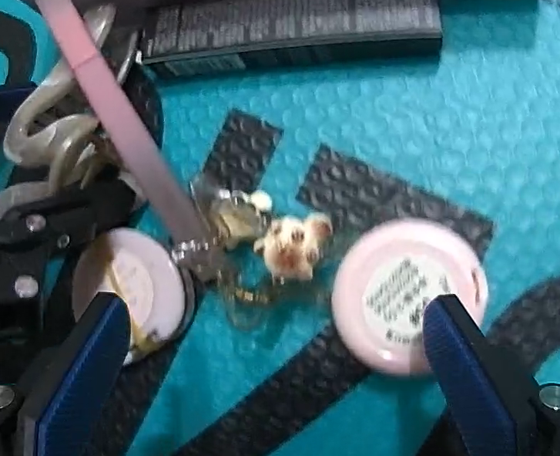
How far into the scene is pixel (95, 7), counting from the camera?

Looks like 7.0 in.

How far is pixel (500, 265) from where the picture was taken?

The camera is 5.9 in from pixel (500, 265).

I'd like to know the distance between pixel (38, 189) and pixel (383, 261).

Roughly 5.3 in in a straight line.

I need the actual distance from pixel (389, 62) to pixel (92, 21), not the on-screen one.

Somewhere around 4.9 in.

